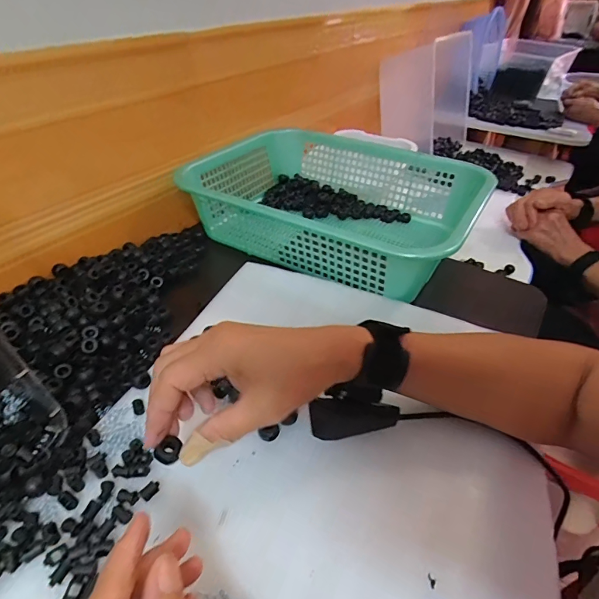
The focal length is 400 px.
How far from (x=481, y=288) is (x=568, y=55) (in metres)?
1.617

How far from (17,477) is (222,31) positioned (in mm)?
579

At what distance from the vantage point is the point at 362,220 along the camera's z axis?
648mm

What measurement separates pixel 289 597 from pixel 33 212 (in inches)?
17.49

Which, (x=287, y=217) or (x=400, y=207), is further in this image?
(x=400, y=207)

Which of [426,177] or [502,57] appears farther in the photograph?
[502,57]

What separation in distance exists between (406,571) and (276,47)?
0.914 metres

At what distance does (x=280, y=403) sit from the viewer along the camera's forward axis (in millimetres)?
257

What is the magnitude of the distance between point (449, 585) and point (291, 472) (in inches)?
4.98

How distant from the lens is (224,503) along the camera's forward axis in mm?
296

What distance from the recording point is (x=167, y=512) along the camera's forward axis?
289 millimetres

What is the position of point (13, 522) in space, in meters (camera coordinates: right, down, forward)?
(-0.203, 0.158, 0.281)

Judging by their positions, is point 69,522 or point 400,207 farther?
point 400,207

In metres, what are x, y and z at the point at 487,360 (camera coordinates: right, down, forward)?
(0.147, 0.048, 0.309)

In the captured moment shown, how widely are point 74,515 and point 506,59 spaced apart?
203.1cm

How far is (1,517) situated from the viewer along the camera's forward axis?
0.275m

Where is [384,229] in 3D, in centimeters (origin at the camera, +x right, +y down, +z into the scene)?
(13.7, -11.3, 63.9)

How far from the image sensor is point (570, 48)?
5.230 feet

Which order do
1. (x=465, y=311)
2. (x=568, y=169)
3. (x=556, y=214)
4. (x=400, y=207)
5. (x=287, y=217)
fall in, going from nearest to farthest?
(x=287, y=217) < (x=465, y=311) < (x=400, y=207) < (x=556, y=214) < (x=568, y=169)

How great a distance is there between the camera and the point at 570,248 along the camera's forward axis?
2.511ft

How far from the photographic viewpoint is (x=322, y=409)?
0.986 feet

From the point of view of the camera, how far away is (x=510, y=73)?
1700 millimetres

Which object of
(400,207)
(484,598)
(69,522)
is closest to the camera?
(484,598)
